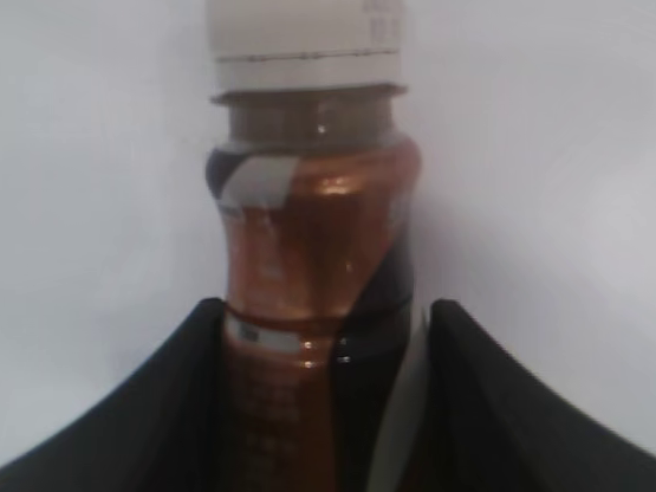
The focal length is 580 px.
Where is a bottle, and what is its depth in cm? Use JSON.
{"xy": [313, 173], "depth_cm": 8.7}
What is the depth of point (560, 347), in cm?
14.4
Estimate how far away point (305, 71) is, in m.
0.086
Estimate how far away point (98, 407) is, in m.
0.080
